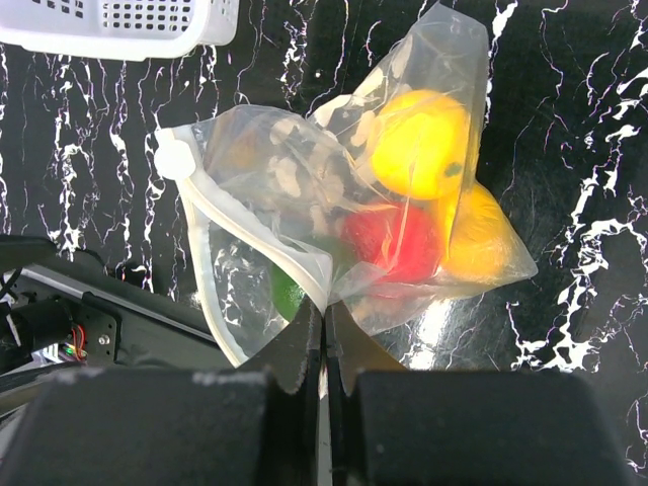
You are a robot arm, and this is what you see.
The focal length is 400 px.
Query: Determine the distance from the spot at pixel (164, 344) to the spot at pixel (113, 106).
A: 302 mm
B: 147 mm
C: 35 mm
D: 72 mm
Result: A
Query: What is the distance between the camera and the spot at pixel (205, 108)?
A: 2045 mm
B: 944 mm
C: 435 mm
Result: C
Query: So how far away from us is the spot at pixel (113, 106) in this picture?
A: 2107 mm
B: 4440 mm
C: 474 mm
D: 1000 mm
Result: C
